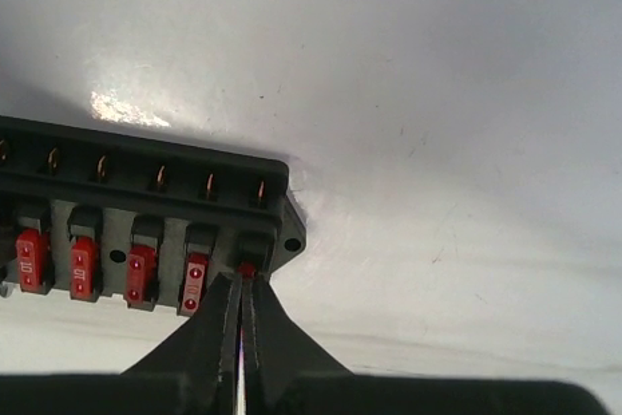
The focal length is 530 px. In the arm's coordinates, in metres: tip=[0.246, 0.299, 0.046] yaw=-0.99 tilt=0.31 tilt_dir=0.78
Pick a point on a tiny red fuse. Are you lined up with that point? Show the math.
Tiny red fuse: pixel (31, 244)
Where the gripper would land: (241, 219)
Gap right in the image ≈ -0.056 m
Gap up in the image ≈ 0.012 m (as if seen from straight overhead; perspective puts the point's pixel below the landing spot)
Image right, in the arm's axes = (cos(yaw), sin(yaw)) = (cos(-0.99), sin(-0.99)) = (0.549, -0.836)
Image up, in the arm's axes = (-sin(yaw), cos(yaw)) = (0.836, 0.549)
Move = gap right * image right + gap up * image up = -0.056 * (0.549, -0.836) + 0.012 * (0.836, 0.549) = (-0.021, 0.053) m
Goal = tip + move = (0.246, 0.299) + (-0.021, 0.053) = (0.225, 0.352) m
Length of the move = sqrt((-0.021)^2 + 0.053^2) = 0.057 m
Lined up (within 0.02 m)? 0.057 >= 0.02, so no
